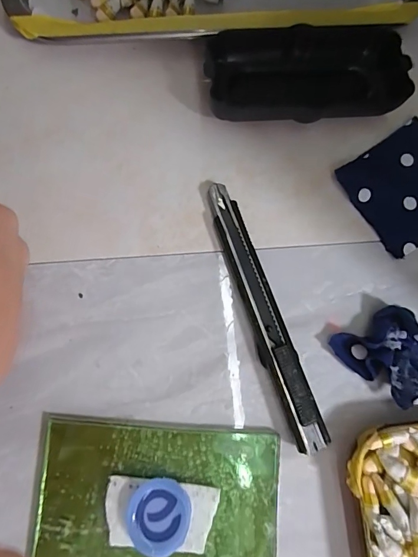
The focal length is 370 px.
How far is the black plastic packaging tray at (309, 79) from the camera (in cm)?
21.8
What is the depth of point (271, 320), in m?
0.18
